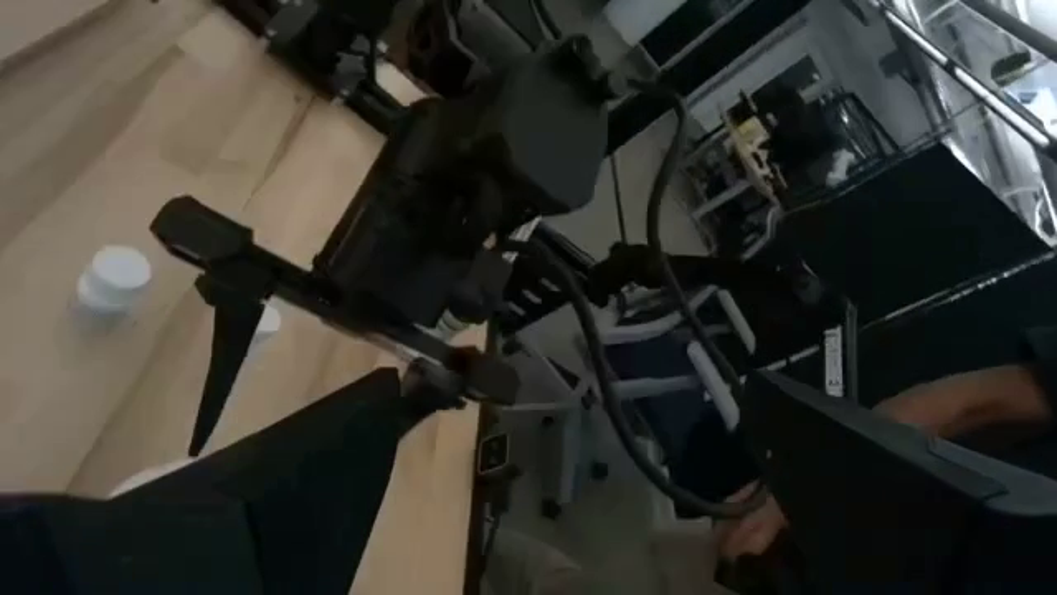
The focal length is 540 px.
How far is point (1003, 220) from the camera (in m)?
2.062
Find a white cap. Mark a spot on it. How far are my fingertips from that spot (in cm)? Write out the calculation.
Where the fingertips would meet: pixel (581, 396), depth ≈ 11.0 cm
White cap: pixel (116, 278), depth ≈ 35.4 cm
Ahead = object depth − fingertip depth = 35.4 − 11.0 = 24.4 cm
Right of the fingertips ≈ -28.8 cm
Down from the fingertips ≈ -3.5 cm
Straight-line distance = √(ahead² + right² + down²) = √(24.4² + (-28.8)² + (-3.5)²) = 37.9 cm
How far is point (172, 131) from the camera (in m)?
0.519
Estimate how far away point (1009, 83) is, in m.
3.731
